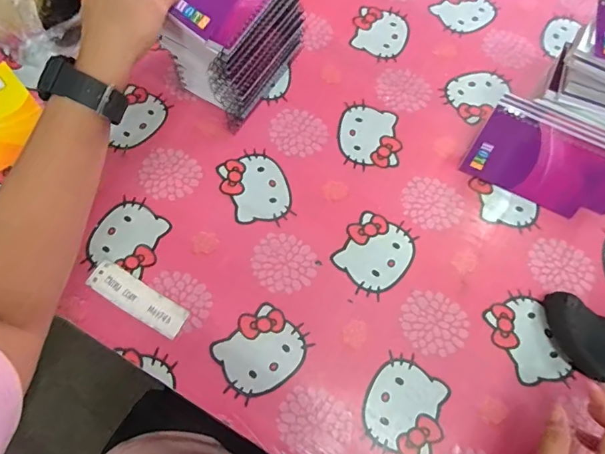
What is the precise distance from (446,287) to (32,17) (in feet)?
1.797

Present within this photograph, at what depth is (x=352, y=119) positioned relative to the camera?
52.3 cm

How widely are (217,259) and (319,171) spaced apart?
0.151 m

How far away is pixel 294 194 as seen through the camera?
1.584 feet

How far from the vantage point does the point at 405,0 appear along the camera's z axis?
598mm

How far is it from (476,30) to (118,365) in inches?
47.05

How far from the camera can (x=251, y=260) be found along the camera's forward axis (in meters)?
0.454

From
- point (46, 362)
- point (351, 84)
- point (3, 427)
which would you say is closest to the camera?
point (3, 427)

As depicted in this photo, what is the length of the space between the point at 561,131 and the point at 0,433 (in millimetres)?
529

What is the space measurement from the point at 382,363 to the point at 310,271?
113 millimetres

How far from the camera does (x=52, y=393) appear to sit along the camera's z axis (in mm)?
1174

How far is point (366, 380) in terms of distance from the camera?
0.417 meters

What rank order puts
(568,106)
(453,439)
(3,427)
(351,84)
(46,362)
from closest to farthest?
(3,427)
(453,439)
(568,106)
(351,84)
(46,362)

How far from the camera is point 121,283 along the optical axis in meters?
0.436

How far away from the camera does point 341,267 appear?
455 mm

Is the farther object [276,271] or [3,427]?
[276,271]

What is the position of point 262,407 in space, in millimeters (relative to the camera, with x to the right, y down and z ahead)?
(-37, 166, 403)

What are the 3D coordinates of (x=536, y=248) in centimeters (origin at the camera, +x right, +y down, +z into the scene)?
(25.0, 2.3, 47.6)

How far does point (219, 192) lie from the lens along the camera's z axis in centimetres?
47.9

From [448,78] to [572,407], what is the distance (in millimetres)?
385

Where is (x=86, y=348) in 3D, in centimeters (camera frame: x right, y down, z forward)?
(-60.6, 34.1, 121.8)

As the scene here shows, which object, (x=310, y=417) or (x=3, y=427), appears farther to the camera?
(x=310, y=417)

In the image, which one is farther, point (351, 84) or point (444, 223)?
point (351, 84)
